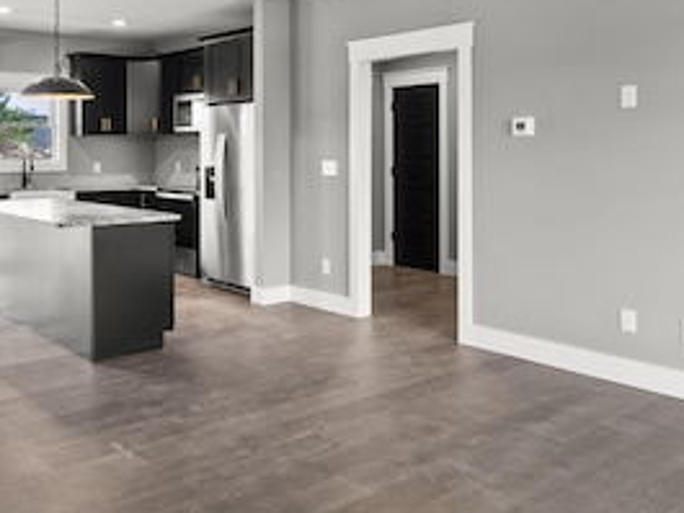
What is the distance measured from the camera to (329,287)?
6374 millimetres

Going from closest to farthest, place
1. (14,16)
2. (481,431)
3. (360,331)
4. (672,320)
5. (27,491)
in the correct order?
1. (27,491)
2. (481,431)
3. (672,320)
4. (360,331)
5. (14,16)

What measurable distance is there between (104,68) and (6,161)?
59.8 inches

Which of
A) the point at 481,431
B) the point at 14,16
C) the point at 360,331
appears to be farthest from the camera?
the point at 14,16

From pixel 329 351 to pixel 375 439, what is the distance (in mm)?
1469

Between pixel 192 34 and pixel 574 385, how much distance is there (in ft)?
18.4

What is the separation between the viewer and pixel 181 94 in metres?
8.33

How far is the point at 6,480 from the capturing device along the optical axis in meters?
3.01

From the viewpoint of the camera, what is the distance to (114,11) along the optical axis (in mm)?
6650

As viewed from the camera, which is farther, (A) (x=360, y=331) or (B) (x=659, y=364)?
(A) (x=360, y=331)

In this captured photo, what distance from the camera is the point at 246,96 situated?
650cm

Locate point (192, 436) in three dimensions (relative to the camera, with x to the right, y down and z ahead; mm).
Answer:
(-703, 811, 3574)

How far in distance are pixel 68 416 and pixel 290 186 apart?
3.27 metres

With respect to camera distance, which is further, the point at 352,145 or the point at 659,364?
the point at 352,145

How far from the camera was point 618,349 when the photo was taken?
479 cm

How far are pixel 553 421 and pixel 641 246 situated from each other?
3.91ft

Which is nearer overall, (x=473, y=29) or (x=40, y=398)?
(x=40, y=398)

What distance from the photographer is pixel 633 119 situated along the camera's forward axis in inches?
178

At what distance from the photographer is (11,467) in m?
3.12

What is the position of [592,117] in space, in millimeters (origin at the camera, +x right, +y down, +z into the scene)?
(1407, -833, 4685)

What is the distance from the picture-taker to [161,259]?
16.2ft

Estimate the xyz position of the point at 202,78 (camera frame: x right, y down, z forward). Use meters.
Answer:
(-1.49, -1.90, 7.86)

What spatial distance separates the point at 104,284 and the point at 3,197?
3.43 meters
